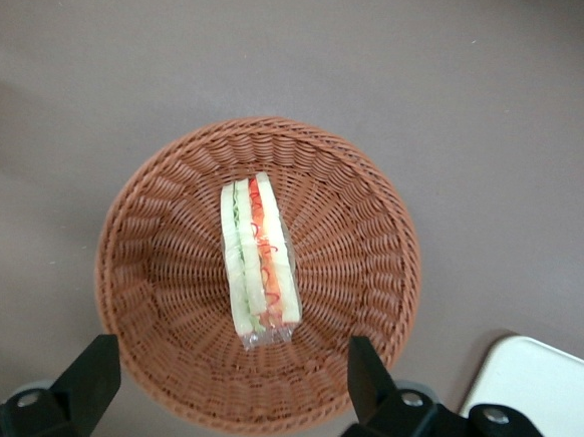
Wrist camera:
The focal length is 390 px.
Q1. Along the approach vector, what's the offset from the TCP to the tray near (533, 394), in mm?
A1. 233 mm

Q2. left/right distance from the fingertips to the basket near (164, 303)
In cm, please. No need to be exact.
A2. left 9 cm

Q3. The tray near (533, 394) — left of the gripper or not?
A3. nope

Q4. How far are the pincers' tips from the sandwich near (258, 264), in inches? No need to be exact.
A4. 5 in

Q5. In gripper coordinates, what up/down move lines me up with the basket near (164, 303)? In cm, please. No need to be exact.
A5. down 7 cm

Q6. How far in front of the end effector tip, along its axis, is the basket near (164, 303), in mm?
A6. 219 mm

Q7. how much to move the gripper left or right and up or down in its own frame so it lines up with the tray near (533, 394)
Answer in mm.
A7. right 308 mm / down 184 mm

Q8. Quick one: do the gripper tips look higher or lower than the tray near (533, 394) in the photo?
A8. higher

